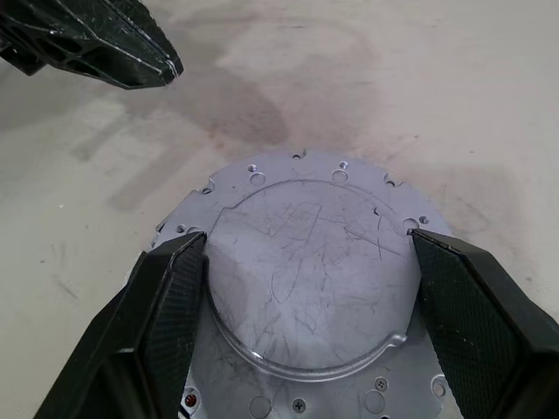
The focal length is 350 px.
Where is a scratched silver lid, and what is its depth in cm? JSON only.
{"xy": [315, 270], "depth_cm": 9.5}
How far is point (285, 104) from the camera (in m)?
0.189
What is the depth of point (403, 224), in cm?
10.5
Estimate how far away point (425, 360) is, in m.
0.086
